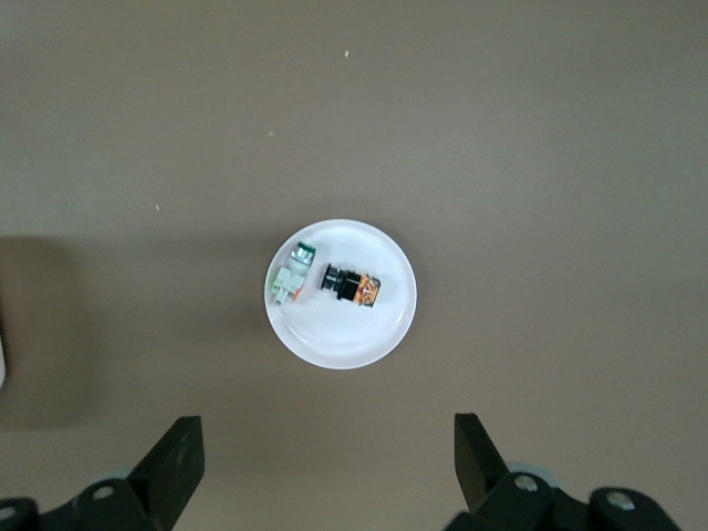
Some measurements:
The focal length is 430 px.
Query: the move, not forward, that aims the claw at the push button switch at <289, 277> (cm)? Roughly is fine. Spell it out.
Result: left by six centimetres, up by one centimetre
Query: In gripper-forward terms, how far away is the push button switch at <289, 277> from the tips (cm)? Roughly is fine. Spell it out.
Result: thirty-four centimetres
